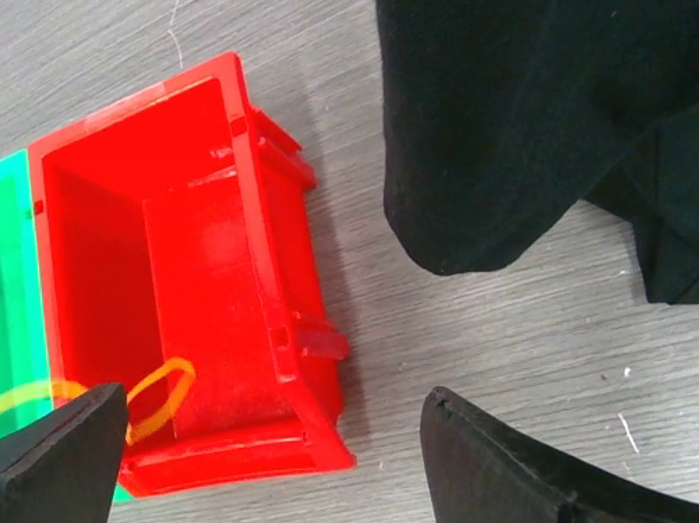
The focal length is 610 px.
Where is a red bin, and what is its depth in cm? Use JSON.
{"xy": [172, 180], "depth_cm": 34.1}
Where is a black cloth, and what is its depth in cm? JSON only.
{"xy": [673, 102], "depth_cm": 11.5}
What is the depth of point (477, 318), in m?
0.274
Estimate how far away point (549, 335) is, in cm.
26.1
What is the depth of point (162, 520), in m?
0.338
